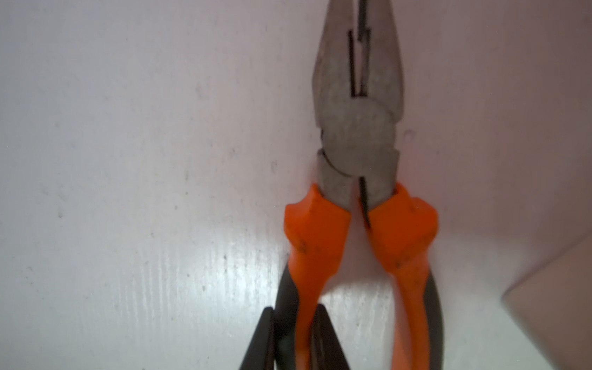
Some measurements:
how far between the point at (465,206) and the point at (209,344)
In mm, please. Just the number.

131

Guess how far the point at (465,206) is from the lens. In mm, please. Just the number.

83

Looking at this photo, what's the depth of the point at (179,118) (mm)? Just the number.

92

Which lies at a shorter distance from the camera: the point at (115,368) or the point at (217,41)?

point at (217,41)

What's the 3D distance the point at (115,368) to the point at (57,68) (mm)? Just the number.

150

